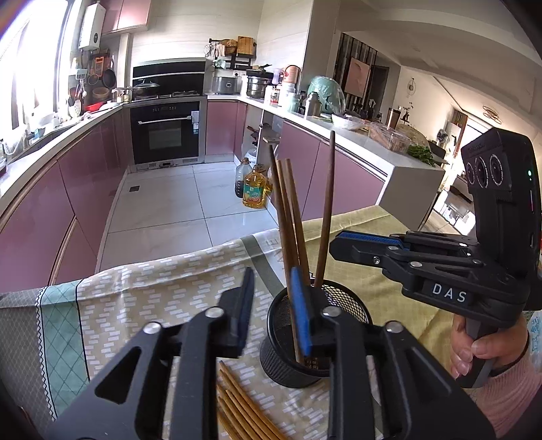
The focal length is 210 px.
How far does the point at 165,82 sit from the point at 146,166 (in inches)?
39.72

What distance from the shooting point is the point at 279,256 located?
31.8 centimetres

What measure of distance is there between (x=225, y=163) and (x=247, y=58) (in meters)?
1.463

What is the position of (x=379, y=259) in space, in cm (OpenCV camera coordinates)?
(7.1, 2.7, 12.4)

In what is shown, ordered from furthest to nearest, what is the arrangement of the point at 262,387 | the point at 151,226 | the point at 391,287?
the point at 151,226 > the point at 391,287 > the point at 262,387

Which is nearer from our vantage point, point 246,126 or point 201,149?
point 246,126

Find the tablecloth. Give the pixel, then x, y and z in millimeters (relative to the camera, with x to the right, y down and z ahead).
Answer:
(142, 288), at (-169, 90, 224)

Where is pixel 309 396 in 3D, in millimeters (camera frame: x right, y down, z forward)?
(40, 191, 162)

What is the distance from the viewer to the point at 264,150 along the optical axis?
1.676 meters

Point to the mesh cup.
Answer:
[298,359]

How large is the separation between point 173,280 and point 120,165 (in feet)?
6.882

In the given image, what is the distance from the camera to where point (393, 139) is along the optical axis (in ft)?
2.469

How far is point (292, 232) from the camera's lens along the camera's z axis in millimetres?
160

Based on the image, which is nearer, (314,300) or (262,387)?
(314,300)

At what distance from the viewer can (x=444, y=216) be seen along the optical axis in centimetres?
316.6

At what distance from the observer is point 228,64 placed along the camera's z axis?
204.0cm

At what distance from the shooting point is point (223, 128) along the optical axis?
211.6 cm

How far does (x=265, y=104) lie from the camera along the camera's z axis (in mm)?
1436

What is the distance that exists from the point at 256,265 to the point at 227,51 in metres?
2.730
